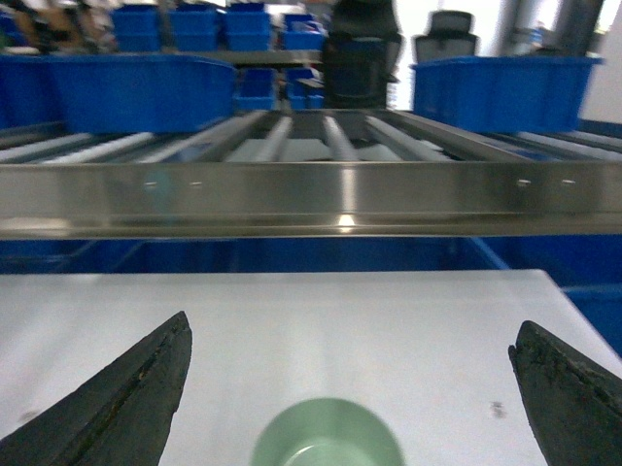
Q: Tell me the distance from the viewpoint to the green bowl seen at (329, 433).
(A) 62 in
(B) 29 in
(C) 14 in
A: (C)
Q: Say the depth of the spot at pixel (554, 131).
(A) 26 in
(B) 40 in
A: (B)
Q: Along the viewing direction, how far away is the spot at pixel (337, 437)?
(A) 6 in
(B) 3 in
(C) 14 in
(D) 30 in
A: (C)
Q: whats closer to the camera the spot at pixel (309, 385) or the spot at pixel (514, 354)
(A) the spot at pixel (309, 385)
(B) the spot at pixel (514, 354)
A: (B)
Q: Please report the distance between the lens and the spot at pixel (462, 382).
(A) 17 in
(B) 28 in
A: (A)
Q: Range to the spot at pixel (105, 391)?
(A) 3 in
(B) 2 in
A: (A)
